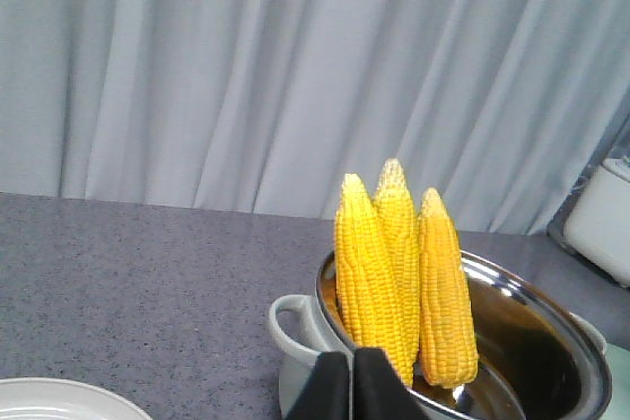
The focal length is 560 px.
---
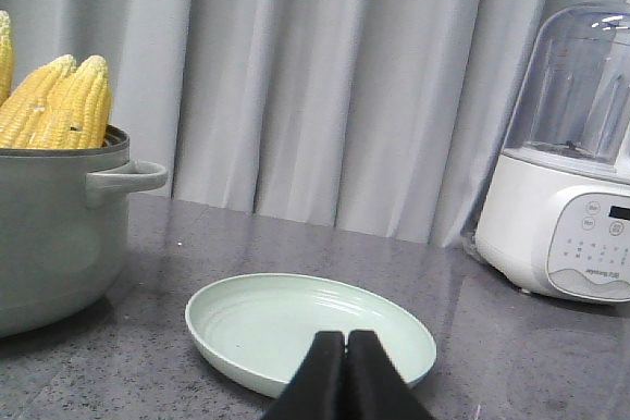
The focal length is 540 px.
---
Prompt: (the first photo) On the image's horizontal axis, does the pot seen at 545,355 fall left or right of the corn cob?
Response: Right

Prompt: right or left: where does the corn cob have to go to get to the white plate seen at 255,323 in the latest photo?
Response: Right

